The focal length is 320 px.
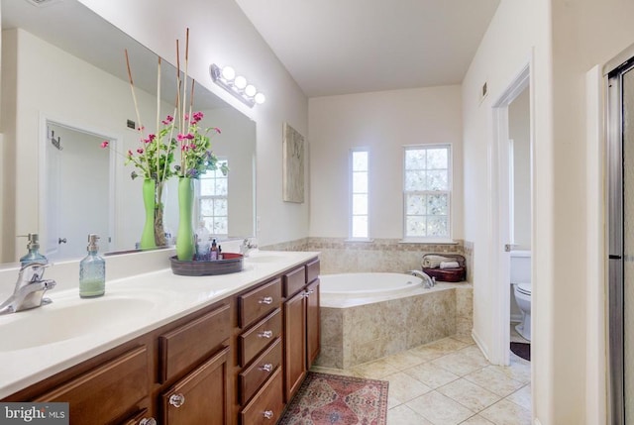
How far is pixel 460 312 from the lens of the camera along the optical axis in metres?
3.06

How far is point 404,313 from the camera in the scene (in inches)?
108

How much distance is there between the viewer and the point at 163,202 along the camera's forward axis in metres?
1.55

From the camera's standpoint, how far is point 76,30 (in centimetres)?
117

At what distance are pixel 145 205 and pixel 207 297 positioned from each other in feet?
2.26

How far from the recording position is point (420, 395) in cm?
205

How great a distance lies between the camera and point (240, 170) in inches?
89.7

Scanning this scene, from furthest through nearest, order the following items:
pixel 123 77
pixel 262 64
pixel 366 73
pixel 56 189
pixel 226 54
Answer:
pixel 366 73 → pixel 262 64 → pixel 226 54 → pixel 123 77 → pixel 56 189

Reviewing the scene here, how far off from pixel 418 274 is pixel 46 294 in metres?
2.90

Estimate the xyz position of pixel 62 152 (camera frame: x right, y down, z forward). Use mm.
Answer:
(-873, -208, 1094)

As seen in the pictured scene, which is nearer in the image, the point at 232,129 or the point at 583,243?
the point at 583,243

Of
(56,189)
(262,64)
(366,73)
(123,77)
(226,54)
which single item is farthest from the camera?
(366,73)

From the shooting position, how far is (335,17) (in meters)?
2.38

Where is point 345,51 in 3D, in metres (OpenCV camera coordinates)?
(0.25, -1.45, 2.87)

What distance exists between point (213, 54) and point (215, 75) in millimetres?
134

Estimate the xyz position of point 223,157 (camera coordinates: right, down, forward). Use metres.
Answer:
(-0.61, -0.36, 2.09)

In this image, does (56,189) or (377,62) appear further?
(377,62)

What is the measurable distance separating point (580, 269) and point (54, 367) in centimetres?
189

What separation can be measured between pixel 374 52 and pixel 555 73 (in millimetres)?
1733

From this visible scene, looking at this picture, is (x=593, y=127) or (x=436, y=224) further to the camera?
(x=436, y=224)

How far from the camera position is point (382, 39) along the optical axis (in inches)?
106

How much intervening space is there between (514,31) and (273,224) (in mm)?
2227

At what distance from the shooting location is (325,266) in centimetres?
385
